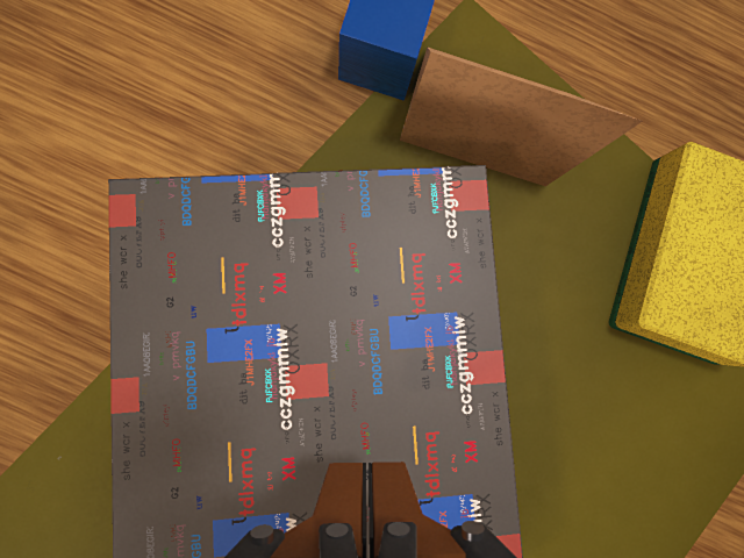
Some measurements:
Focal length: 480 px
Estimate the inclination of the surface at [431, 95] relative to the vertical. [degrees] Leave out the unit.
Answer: 0
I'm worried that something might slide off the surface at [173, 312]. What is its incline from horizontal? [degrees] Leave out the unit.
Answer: 0
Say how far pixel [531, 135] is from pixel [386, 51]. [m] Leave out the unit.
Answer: 0.08
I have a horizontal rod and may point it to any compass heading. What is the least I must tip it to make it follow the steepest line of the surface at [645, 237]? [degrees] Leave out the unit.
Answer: 89
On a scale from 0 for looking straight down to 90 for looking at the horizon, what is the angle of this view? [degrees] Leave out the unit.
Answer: 8
